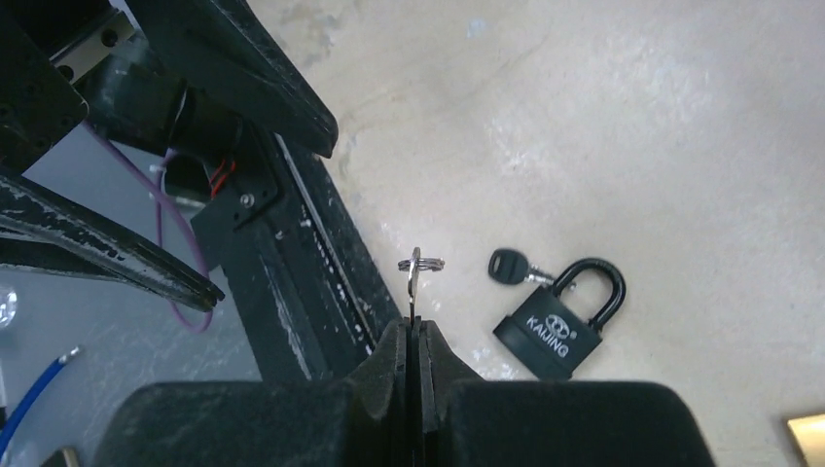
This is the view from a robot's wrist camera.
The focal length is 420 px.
Prompt: Rotate the picture 90 degrees anticlockwise: which edge, bottom or top, is the black padlock now closer to?
(A) top (B) bottom
Response: (A)

Prompt: Would tapping the black padlock from the left move it closer to the middle of the image?
(A) no (B) yes
Response: (A)

